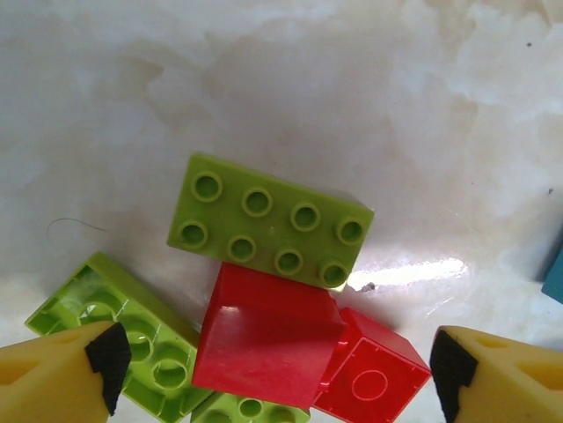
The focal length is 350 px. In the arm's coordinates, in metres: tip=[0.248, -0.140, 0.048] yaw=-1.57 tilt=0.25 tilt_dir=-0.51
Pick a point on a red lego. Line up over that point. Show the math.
Red lego: at (273, 330)
Where the gripper would land: (275, 328)
Gap right in the picture ≈ -0.001 m
Gap up in the picture ≈ -0.001 m
Picture right, in the arm's axes = (cos(yaw), sin(yaw)) = (cos(-1.57), sin(-1.57)) = (0.001, -1.000)
Picture up, in the arm's axes = (-sin(yaw), cos(yaw)) = (1.000, 0.001)
Move = gap right × picture right + gap up × picture up = -0.001 × (0.001, -1.000) + (-0.001) × (1.000, 0.001) = (-0.001, 0.001) m
Target = tip + move = (0.248, -0.140) + (-0.001, 0.001) = (0.247, -0.139) m
Length of the move = √((-0.001)² + 0.001²) = 0.001 m
Lined up to begin with (within 0.02 m)? 0.001 < 0.02, so yes
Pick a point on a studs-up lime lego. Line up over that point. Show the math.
Studs-up lime lego: at (241, 216)
Where the gripper would land: (275, 328)
Gap right in the picture ≈ -0.009 m
Gap up in the picture ≈ 0.028 m
Picture right, in the arm's axes = (cos(yaw), sin(yaw)) = (cos(-1.57), sin(-1.57)) = (0.001, -1.000)
Picture up, in the arm's axes = (-sin(yaw), cos(yaw)) = (1.000, 0.001)
Move = gap right × picture right + gap up × picture up = -0.009 × (0.001, -1.000) + 0.028 × (1.000, 0.001) = (0.028, 0.009) m
Target = tip + move = (0.248, -0.140) + (0.028, 0.009) = (0.276, -0.131) m
Length of the move = √(0.028² + 0.009²) = 0.029 m
Lined up to begin with (within 0.02 m)? 0.029 ≥ 0.02, so no
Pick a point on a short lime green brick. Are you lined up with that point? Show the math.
Short lime green brick: at (222, 407)
Where the gripper would land: (275, 328)
Gap right in the picture ≈ -0.018 m
Gap up in the picture ≈ -0.041 m
Picture right, in the arm's axes = (cos(yaw), sin(yaw)) = (cos(-1.57), sin(-1.57)) = (0.001, -1.000)
Picture up, in the arm's axes = (-sin(yaw), cos(yaw)) = (1.000, 0.001)
Move = gap right × picture right + gap up × picture up = -0.018 × (0.001, -1.000) + (-0.041) × (1.000, 0.001) = (-0.041, 0.018) m
Target = tip + move = (0.248, -0.140) + (-0.041, 0.018) = (0.207, -0.122) m
Length of the move = √((-0.041)² + 0.018²) = 0.045 m
Lined up (within 0.02 m)? 0.045 ≥ 0.02, so no
